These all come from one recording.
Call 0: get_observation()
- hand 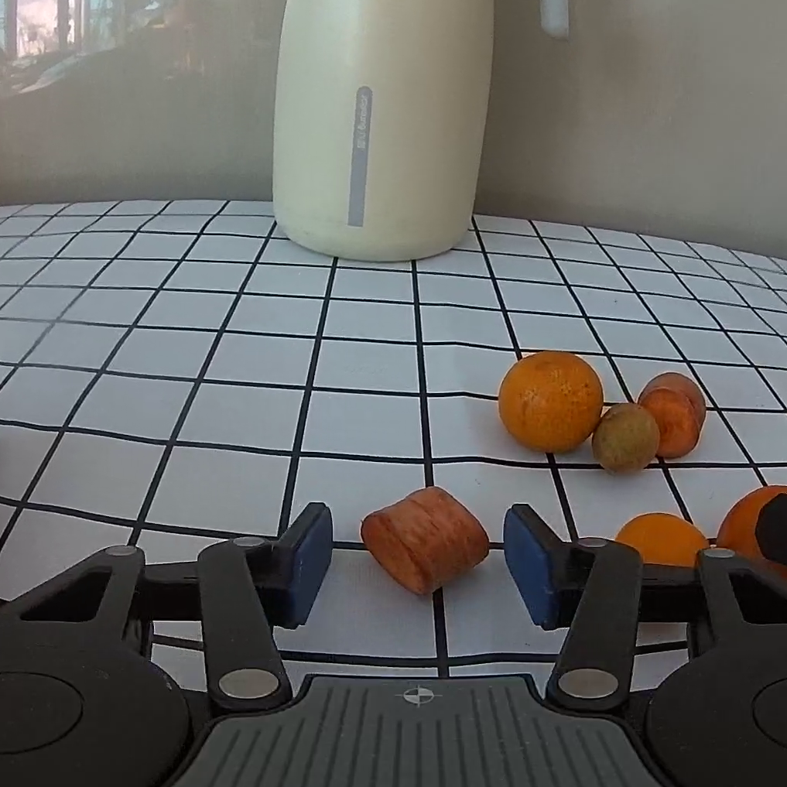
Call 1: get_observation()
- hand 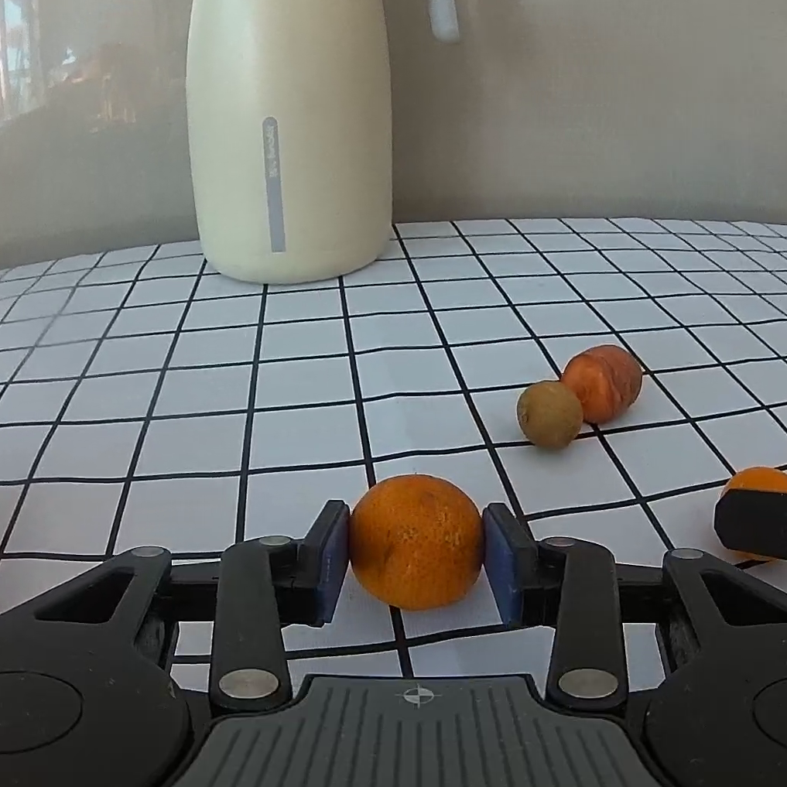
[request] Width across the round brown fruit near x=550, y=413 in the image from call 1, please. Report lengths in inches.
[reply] 1.0
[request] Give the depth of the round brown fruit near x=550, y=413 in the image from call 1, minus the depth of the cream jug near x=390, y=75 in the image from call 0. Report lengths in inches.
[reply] -2.6
